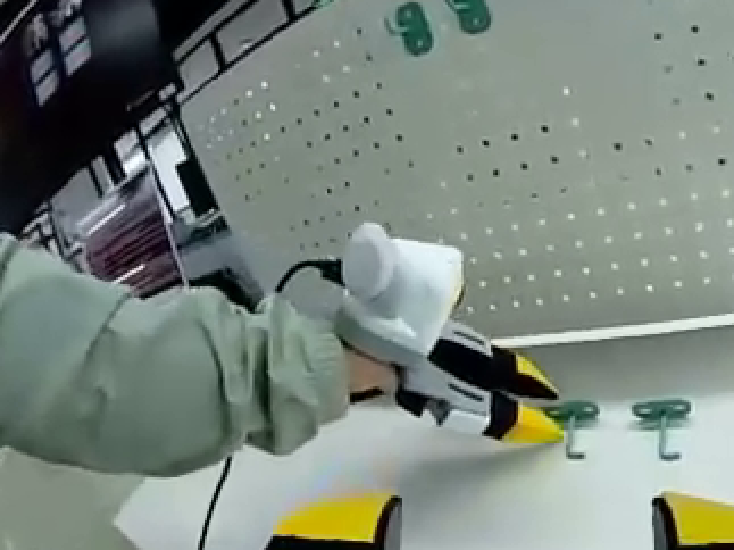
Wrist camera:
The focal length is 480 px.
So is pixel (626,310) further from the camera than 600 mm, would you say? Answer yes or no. No
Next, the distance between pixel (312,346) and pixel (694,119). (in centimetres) 30.5 cm
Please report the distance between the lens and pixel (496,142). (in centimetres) 36.3 cm
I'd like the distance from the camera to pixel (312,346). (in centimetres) 30.0 cm
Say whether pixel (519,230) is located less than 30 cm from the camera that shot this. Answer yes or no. No
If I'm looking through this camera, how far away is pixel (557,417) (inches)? 13.3 in
